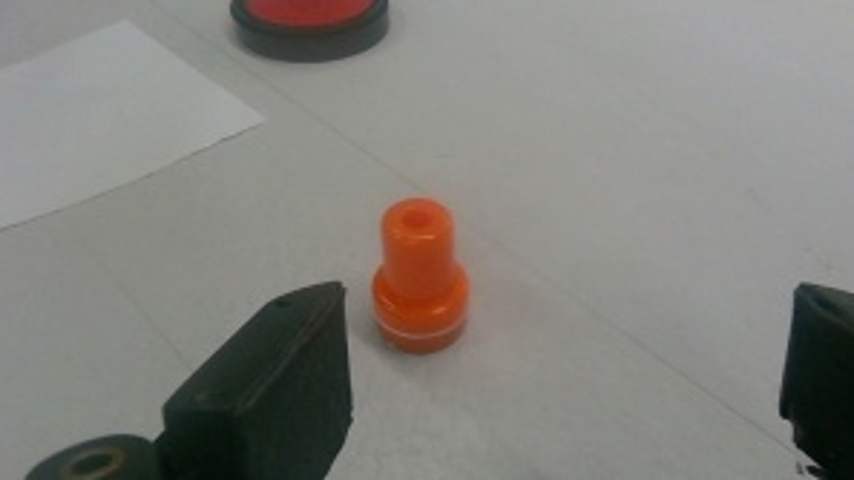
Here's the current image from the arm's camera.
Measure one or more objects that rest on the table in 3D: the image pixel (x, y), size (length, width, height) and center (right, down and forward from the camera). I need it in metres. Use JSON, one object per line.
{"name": "orange plastic peg", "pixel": [421, 294], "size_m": [0.023, 0.023, 0.037], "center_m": [-0.002, 0.013, 0.163]}

